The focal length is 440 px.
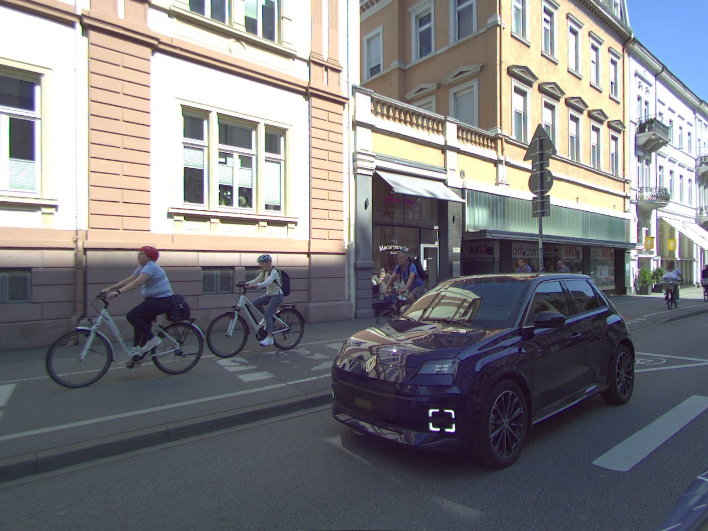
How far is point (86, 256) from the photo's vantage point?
8.26 metres

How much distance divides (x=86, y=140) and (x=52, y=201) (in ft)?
4.21

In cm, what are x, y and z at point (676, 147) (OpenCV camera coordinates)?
(2350, -826, 3160)

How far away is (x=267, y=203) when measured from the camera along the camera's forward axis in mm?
11046

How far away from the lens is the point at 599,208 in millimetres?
22341

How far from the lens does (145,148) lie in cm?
894

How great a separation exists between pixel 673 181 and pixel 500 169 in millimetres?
22303

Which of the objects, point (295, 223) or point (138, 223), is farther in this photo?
point (295, 223)

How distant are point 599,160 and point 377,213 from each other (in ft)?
44.9

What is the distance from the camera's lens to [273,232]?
10.9 meters

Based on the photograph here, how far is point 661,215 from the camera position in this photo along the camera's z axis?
29090 mm

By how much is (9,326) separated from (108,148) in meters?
3.50

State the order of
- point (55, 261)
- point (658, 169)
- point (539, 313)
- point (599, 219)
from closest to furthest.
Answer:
point (539, 313)
point (55, 261)
point (599, 219)
point (658, 169)

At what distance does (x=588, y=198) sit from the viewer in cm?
2218

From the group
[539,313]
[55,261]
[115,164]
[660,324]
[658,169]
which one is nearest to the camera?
[539,313]

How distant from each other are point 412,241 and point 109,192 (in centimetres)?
1100

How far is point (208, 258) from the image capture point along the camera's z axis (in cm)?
980

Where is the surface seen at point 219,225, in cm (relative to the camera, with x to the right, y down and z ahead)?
(-307, -87, 1004)

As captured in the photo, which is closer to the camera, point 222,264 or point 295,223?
point 222,264

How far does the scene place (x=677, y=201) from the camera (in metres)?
31.6

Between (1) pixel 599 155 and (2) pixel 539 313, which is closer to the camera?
(2) pixel 539 313

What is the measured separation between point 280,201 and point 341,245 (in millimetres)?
2057

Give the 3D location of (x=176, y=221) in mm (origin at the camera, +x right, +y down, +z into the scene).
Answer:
(-3782, -889, 9382)
